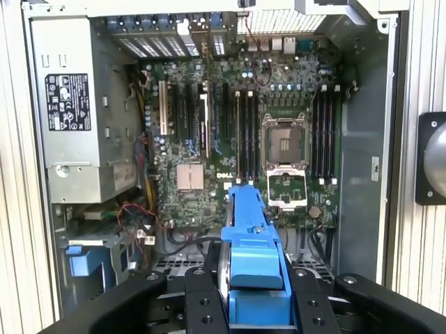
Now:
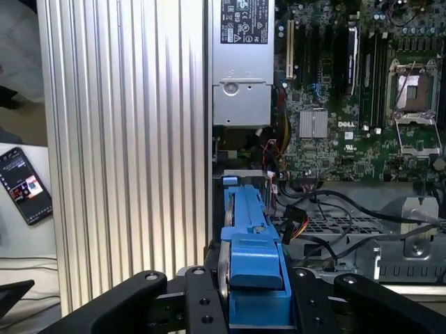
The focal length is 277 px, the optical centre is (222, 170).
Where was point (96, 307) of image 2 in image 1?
on the gripper
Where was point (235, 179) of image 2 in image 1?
[80, 248]
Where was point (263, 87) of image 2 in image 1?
[92, 169]
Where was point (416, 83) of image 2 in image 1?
[288, 136]
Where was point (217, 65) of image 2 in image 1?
[48, 150]
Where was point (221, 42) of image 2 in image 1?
[50, 129]
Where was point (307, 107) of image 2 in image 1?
[186, 160]
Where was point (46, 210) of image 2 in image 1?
out of view
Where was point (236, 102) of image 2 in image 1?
[69, 183]
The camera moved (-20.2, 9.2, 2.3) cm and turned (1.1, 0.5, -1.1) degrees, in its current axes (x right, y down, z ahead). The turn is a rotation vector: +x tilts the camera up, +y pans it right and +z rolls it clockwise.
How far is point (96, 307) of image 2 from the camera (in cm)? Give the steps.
Same point in image 1: it moves with the camera, so can't triangulate
Depth by eye ≈ 8.8 cm
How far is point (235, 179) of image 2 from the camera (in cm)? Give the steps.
Same point in image 1: (80, 248)
Lens distortion: small
Without the rotation = (80, 248) rotated by (-1.1, -0.5, 1.1) degrees = (75, 251)
Disparity in x = 75 - 235 = -160 px
Pixels from centre = 75 - 222 = -147 px
Depth = (focal length · move right - pixels from centre · move ahead) / disparity = (277 · (-20.2) - (-147) · 2.3) / (-160) = (-5595.4 - (-338.1)) / (-160) = -5257.3 / (-160) = 32.9 cm
